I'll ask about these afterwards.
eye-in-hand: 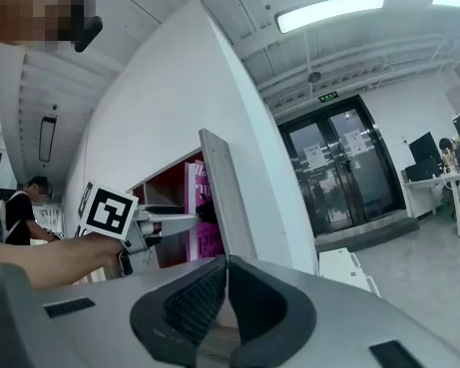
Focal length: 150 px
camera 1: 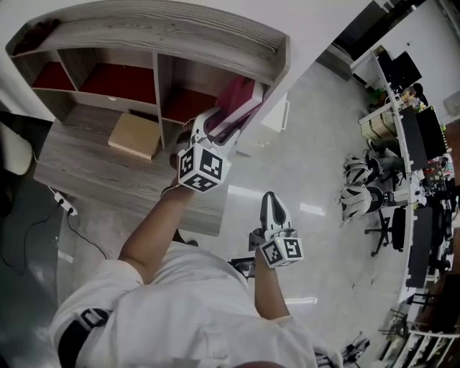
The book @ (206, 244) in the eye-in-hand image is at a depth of 32.5 cm.
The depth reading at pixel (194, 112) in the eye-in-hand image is 55.5 cm.
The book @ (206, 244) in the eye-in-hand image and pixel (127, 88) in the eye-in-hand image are 135.4 cm apart.
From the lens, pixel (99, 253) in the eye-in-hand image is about 18.1 cm away.
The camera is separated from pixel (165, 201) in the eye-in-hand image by 49.5 cm.
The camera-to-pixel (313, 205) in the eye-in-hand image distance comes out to 265.6 cm.
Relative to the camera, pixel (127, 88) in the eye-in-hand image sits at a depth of 94.6 cm.
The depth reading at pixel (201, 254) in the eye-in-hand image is 31.1 cm.
